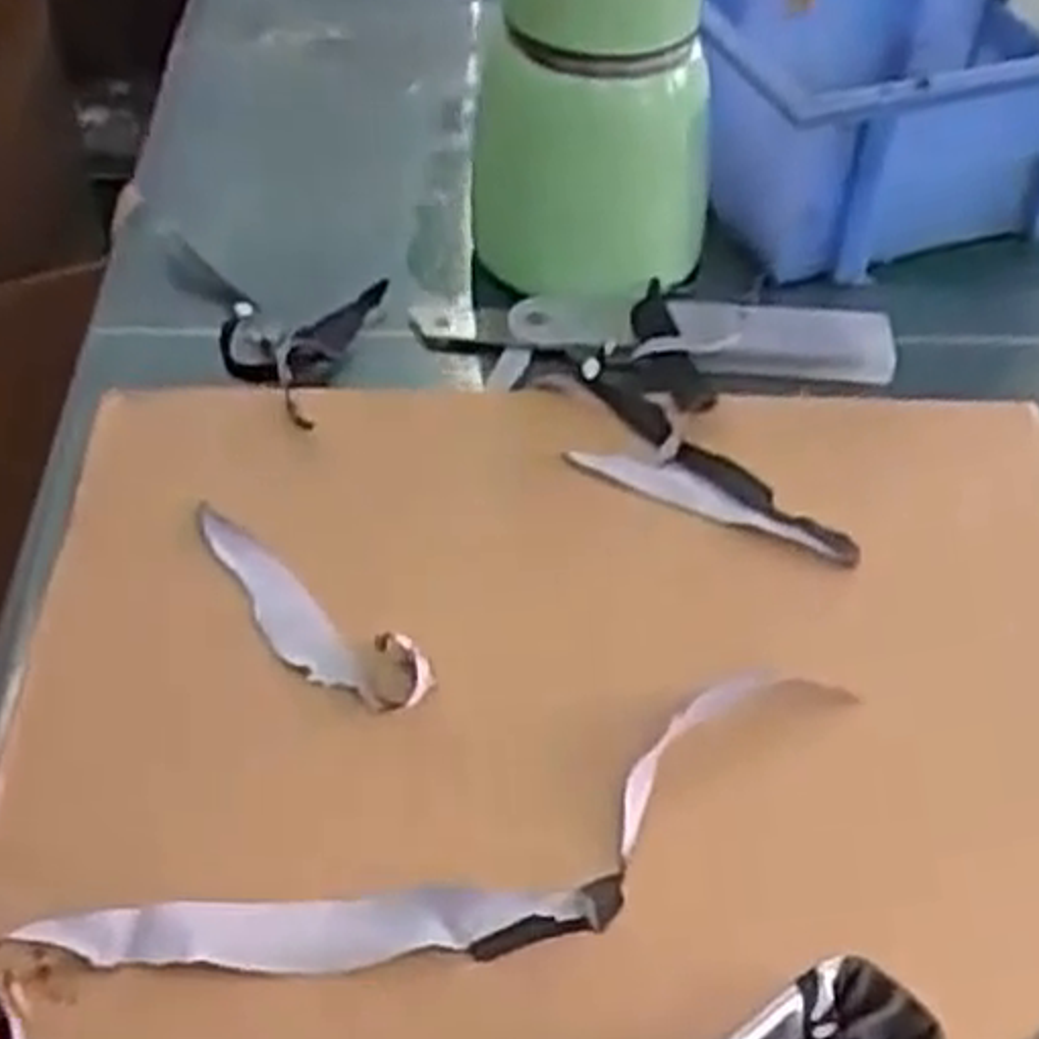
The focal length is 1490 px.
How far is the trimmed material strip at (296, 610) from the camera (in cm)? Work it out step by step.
Endpoints: (197, 524), (434, 682)
Physical size ≈ 7.5 cm
Size in the image = sqrt((434 - 197)^2 + (682 - 524)^2) = 285 px
Distance from the camera = focal length * physical size / size in the image = 1490 * 7.5 / 285 = 39.2 cm
